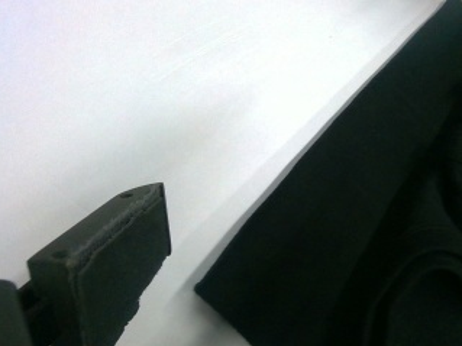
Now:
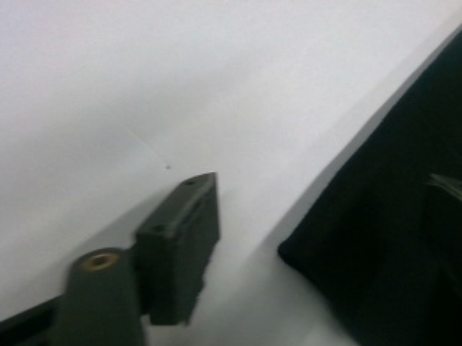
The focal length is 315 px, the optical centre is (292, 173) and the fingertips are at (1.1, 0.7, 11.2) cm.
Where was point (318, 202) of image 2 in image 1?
[229, 246]
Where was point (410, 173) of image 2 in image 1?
[319, 209]
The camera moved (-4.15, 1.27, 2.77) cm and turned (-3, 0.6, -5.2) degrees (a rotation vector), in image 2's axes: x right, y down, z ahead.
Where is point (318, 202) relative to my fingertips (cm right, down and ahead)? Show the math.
In image 1: (229, 246)
Lens distortion: small
Corrected for the turn = (229, 246) rotated by (3, -0.6, 5.2) degrees = (221, 223)
Shift in x = 221 - 318 = -97 px
Pixels from centre = 221 - 292 = -71 px
Depth = (focal length * move right - pixels from centre * move ahead) / shift = (315 * (-4.15) - (-71) * 2.77) / (-97) = (-1307.25 - (-196.67)) / (-97) = -1110.58 / (-97) = 11.4 cm
Right of the camera = (x - centre x) * depth / focal length = (318 - 292) * 11.4 / 315 = 0.9 cm
Down from the camera = (y - centre y) * depth / focal length = (202 - 173) * 11.4 / 315 = 1.0 cm
From the fingertips = (right, down, depth) - fingertips = (0.9, 1.0, 11.4) - (1.1, 0.7, 11.2) = (-0.2, 0.3, 0.2) cm
Would closing now pinch that exact spot? yes
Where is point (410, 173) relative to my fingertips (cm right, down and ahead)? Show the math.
In image 1: (319, 209)
Lens distortion: small
Corrected for the turn = (319, 209) rotated by (3, -0.6, 5.2) degrees = (313, 195)
Shift in x = 313 - 410 = -97 px
Pixels from centre = 313 - 292 = 21 px
Depth = (focal length * move right - pixels from centre * move ahead) / shift = (315 * (-4.15) - 21 * 2.77) / (-97) = (-1307.25 - 58.17) / (-97) = -1365.42 / (-97) = 14.1 cm
Right of the camera = (x - centre x) * depth / focal length = (410 - 292) * 14.1 / 315 = 5.3 cm
Down from the camera = (y - centre y) * depth / focal length = (173 - 173) * 14.1 / 315 = 0.0 cm
From the fingertips = (right, down, depth) - fingertips = (5.3, 0.0, 14.1) - (1.1, 0.7, 11.2) = (4.2, -0.7, 2.9) cm
Would closing now pinch that exact spot? no
